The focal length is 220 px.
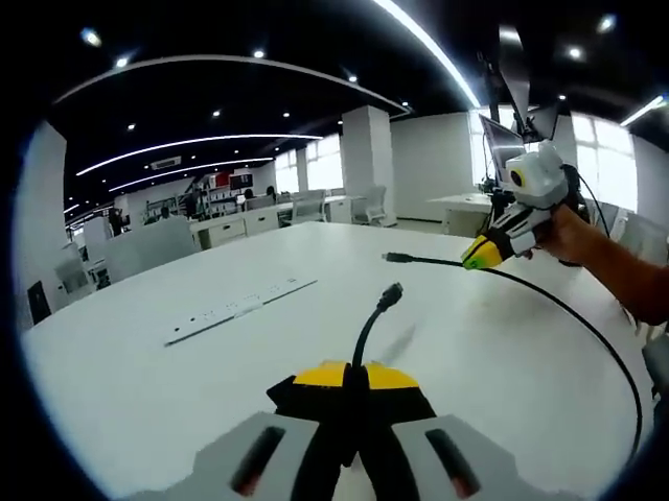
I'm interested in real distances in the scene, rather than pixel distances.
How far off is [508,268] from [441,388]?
0.34 meters

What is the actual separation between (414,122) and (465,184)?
1916 mm

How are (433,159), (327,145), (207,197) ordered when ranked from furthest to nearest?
1. (327,145)
2. (207,197)
3. (433,159)

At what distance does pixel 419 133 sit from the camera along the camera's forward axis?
439.3cm

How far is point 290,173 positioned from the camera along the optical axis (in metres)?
5.98

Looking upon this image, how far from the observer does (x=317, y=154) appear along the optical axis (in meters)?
5.74

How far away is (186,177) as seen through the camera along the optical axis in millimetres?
5041

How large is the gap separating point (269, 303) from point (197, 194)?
5.74 meters

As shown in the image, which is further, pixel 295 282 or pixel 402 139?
pixel 402 139

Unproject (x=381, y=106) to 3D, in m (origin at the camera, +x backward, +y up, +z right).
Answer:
(-3.934, 3.240, 0.689)

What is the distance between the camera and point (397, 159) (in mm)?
4945

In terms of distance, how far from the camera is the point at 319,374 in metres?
0.09

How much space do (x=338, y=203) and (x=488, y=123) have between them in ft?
8.61

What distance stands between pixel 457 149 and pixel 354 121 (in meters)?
2.28

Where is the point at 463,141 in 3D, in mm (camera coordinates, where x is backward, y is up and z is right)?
(-3814, 2488, 2467)

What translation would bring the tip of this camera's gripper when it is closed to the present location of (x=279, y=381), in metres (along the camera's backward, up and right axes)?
(-0.057, -0.071, -0.065)

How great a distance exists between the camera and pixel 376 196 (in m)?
3.62

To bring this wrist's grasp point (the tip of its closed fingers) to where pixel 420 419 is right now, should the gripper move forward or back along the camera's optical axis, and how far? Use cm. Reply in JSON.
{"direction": "back", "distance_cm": 6.8}

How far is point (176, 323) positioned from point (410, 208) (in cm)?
529.3

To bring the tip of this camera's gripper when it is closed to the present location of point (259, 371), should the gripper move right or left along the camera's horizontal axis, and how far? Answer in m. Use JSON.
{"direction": "left", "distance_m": 0.090}

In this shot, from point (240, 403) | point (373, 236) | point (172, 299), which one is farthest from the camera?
point (373, 236)

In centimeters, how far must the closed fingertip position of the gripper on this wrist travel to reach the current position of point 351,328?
14.2

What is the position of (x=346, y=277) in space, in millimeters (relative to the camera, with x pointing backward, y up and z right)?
(-413, -38, -5)

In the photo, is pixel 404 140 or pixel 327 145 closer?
pixel 404 140

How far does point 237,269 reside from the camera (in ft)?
1.64

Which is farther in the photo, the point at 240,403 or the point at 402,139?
the point at 402,139

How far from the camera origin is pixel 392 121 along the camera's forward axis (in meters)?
4.72
